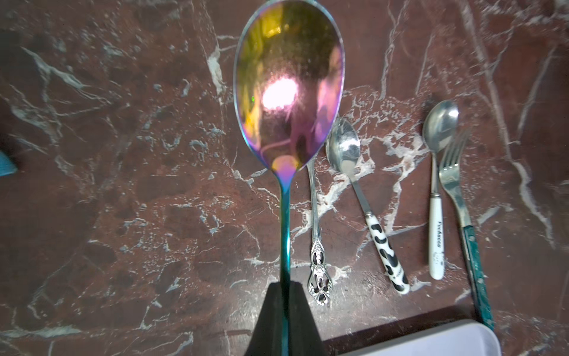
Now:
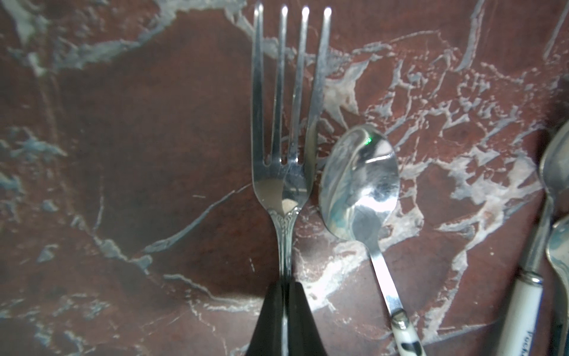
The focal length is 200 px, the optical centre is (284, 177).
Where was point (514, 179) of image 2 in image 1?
[415, 146]
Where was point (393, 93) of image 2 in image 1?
[353, 109]
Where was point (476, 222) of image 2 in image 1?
[401, 167]
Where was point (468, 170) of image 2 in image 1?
[392, 141]
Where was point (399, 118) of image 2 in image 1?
[357, 119]
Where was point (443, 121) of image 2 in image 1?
[376, 120]
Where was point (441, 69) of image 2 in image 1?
[372, 99]
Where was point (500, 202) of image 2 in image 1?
[411, 157]
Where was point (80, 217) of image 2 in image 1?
[227, 159]
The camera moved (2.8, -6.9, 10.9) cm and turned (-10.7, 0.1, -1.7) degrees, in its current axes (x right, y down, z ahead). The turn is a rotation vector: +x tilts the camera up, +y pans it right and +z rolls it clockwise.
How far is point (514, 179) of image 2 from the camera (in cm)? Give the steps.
Same point in image 1: (415, 146)
Lens distortion: small
Without the rotation = (415, 146) rotated by (10.7, -0.1, 1.7) degrees = (422, 110)
Disparity in x = 422 - 514 = -92 px
Pixels from centre = 422 - 284 = 138 px
Depth = (focal length * move right - pixels from centre * move ahead) / disparity = (200 * 2.8 - 138 * 10.9) / (-92) = (560 - 1504.2) / (-92) = -944.2 / (-92) = 10.3 cm
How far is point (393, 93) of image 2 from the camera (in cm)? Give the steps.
Same point in image 1: (353, 109)
Lens distortion: small, but non-square pixels can throw off triangulation
Depth by eye ≈ 8.7 cm
